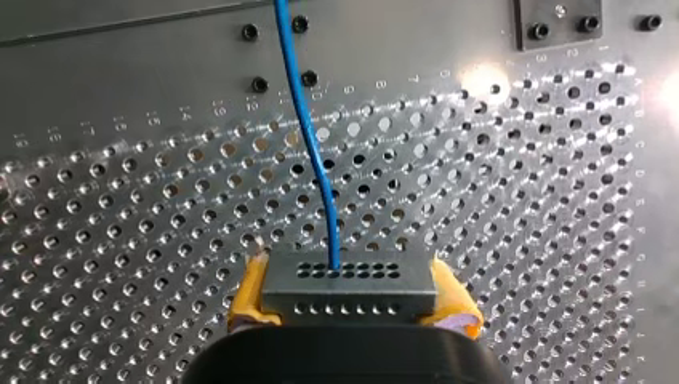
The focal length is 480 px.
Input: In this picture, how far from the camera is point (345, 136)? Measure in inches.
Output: It's 11.9 in away.
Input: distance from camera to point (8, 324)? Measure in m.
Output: Point (8, 324) sits about 0.315 m away.
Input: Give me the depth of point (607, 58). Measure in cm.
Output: Somewhere near 30.2 cm.
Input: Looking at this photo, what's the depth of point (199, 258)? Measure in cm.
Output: The camera is 31.4 cm from point (199, 258).
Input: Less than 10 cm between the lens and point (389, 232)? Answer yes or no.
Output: no
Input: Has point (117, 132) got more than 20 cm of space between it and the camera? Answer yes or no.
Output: yes
